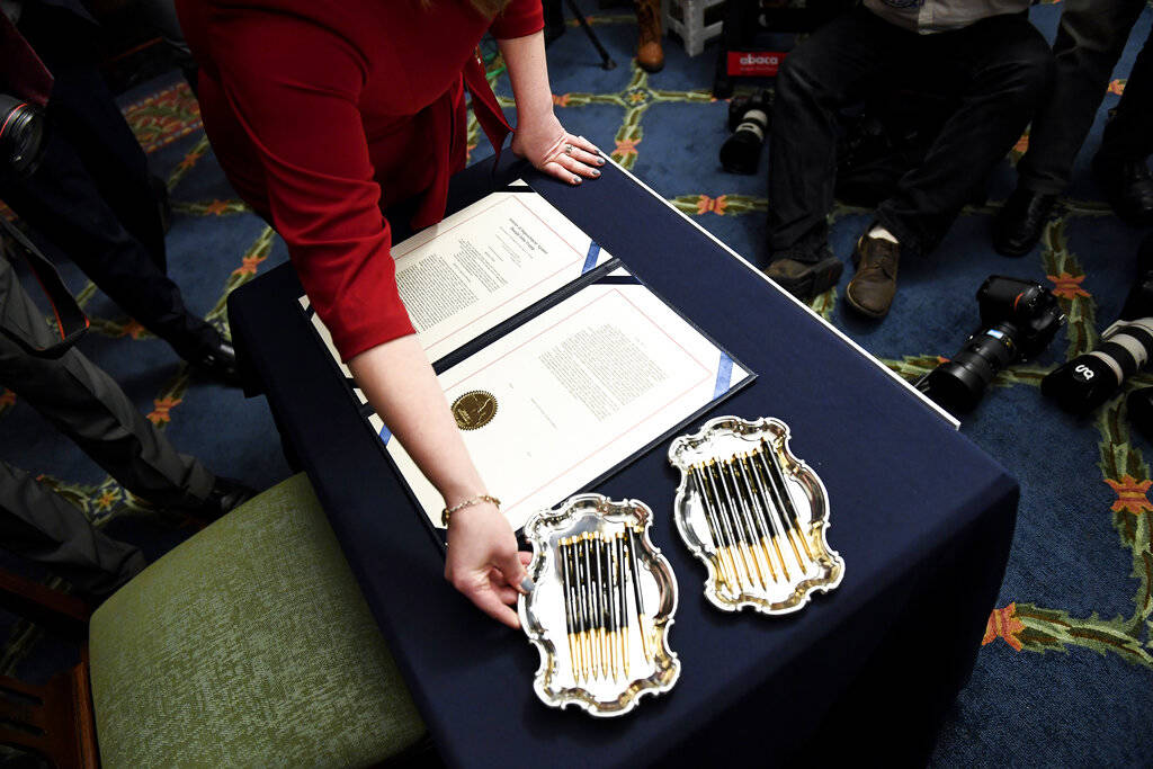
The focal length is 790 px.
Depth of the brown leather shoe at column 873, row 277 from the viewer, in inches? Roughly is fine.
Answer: Approx. 64 in.
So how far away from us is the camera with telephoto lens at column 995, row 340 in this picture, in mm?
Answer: Approx. 1409 mm.
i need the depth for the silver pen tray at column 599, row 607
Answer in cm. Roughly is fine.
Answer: Approx. 76 cm.
